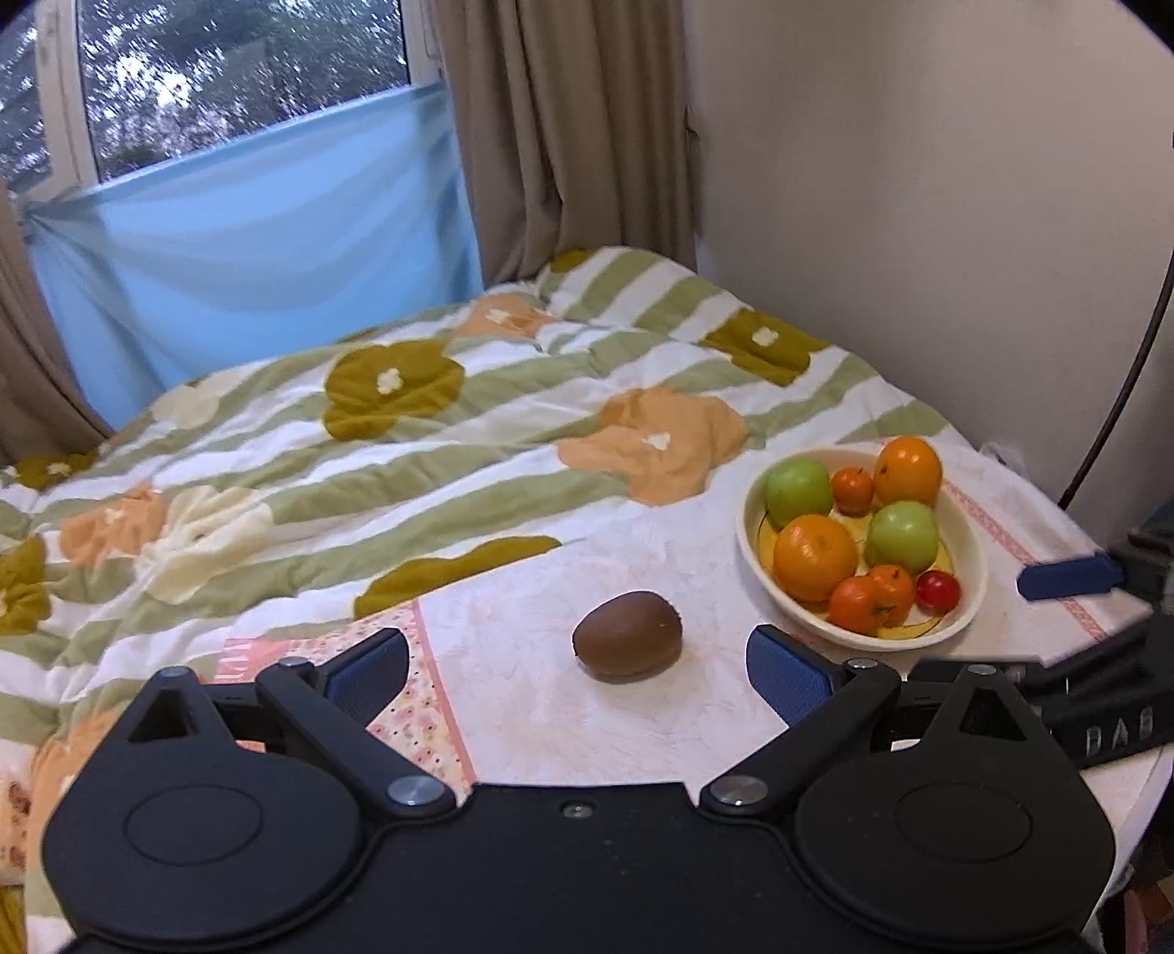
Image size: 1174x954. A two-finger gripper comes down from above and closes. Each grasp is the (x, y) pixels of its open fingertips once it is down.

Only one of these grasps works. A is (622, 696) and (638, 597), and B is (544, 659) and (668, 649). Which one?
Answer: A

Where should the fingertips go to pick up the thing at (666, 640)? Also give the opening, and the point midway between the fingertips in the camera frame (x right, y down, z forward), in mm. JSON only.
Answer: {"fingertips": [[577, 692], [682, 608]], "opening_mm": 89, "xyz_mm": [34, 86, 331]}

